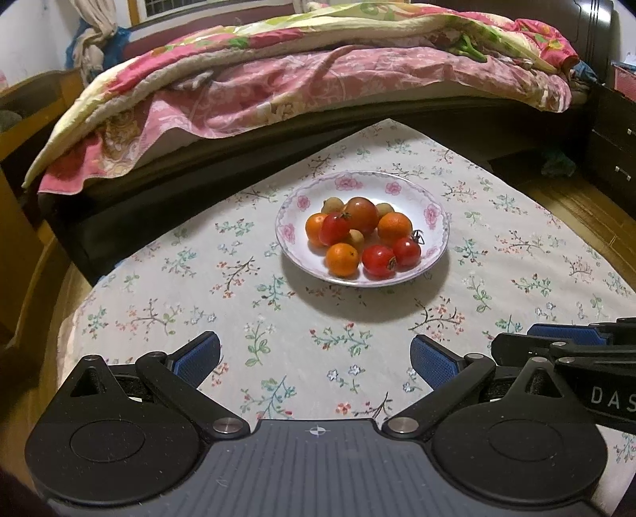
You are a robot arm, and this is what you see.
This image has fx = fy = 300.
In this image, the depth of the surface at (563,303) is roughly 243 mm.
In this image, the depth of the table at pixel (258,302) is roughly 287 mm.
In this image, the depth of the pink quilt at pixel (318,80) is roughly 378 mm.
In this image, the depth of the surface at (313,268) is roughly 282 mm.
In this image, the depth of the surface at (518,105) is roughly 588 mm.
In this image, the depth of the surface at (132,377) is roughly 80 mm.
